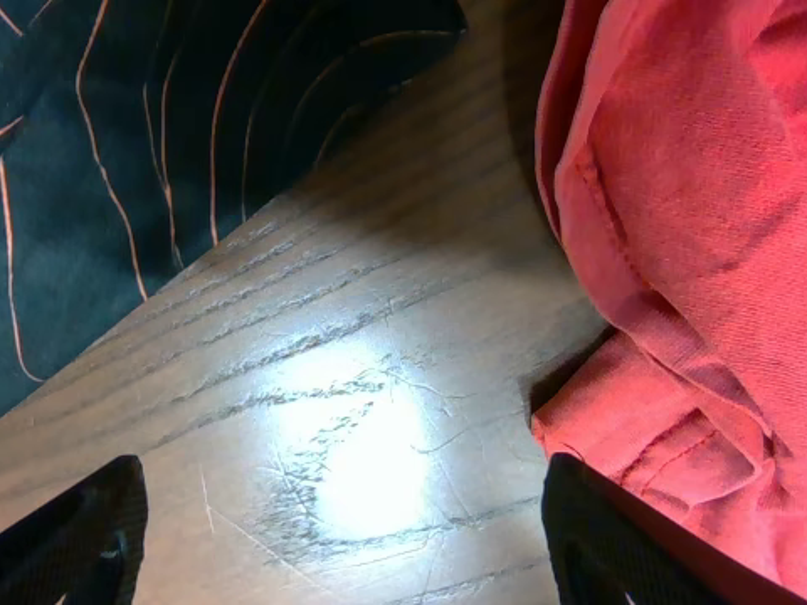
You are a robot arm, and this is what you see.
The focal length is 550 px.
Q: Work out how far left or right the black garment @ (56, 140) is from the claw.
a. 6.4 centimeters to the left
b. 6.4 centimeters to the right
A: a
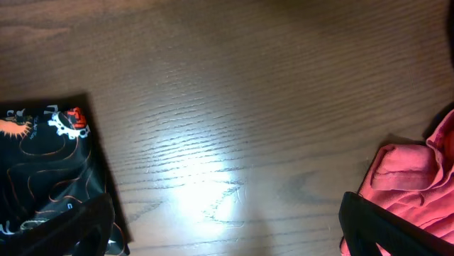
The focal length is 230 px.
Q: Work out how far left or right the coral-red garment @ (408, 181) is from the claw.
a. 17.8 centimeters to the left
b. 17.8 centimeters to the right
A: b
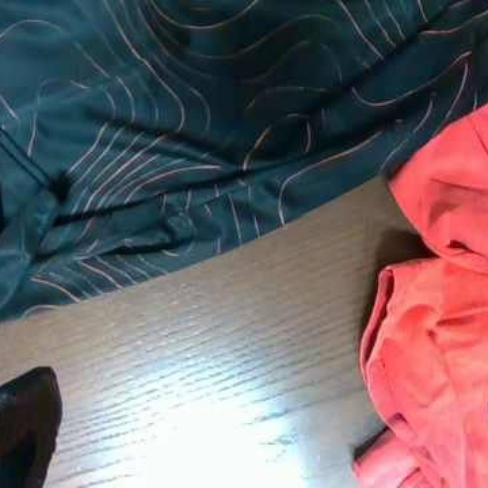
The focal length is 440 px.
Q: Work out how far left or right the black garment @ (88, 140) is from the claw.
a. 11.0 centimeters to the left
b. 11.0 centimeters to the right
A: a
